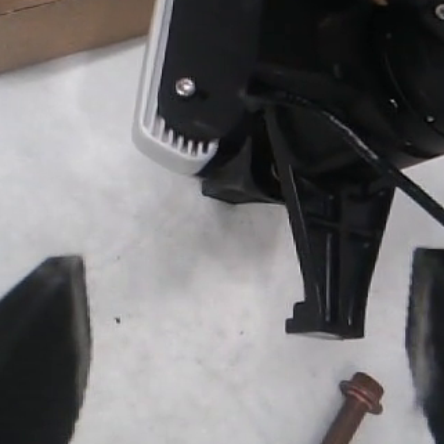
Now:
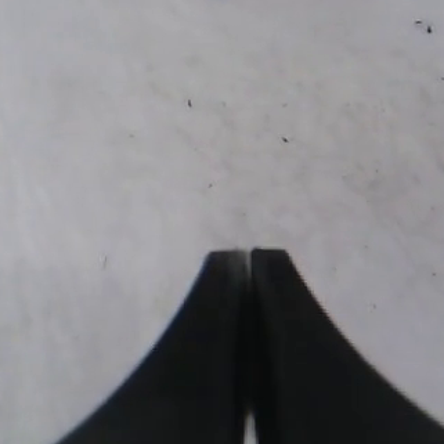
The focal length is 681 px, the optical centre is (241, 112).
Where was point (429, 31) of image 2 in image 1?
hidden
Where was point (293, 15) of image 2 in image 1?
[130, 91]
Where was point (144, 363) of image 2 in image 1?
on the gripper
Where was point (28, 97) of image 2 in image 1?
out of view
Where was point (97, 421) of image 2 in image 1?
on the gripper
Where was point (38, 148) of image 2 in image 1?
out of view
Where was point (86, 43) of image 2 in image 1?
out of view
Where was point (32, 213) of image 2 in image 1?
out of view
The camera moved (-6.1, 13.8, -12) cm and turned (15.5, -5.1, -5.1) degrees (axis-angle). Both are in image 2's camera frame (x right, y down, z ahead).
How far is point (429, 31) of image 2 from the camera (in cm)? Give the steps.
Same point in image 1: hidden, so can't triangulate
Estimated depth ≈ 47.7 cm
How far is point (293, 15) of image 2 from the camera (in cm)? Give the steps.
Same point in image 1: (130, 91)
Lens distortion: small
Without the rotation = (130, 91) rotated by (-15.5, 5.1, 5.1) degrees = (184, 270)
Parallax in y = 270 - 15 = 255 px
Pixels from centre = 270 - 112 = 158 px
Depth = (focal length · move down - pixels from centre · move ahead) / parallax = (681 · 13.8 - 158 · (-12)) / 255 = (9397.8 - (-1896)) / 255 = 11293.8 / 255 = 44.3 cm
